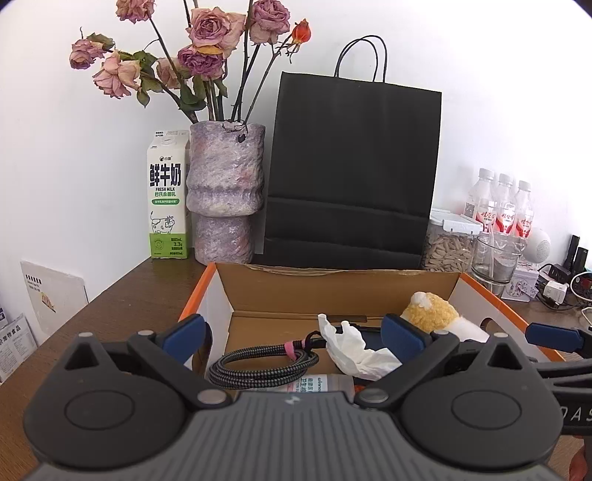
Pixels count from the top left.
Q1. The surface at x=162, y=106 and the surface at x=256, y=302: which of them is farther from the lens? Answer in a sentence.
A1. The surface at x=162, y=106 is deeper.

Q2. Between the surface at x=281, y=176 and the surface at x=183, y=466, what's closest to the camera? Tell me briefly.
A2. The surface at x=183, y=466, it seems.

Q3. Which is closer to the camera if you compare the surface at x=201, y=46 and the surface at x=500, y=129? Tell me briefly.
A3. Closer: the surface at x=201, y=46

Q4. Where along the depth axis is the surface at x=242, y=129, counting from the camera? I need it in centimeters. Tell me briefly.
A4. About 37.5 centimeters from the camera.

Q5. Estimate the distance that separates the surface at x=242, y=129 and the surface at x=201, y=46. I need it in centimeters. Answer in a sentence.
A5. I'd say 14.2 centimeters.

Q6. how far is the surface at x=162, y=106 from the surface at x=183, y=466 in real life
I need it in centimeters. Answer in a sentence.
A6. That's roughly 61.8 centimeters.

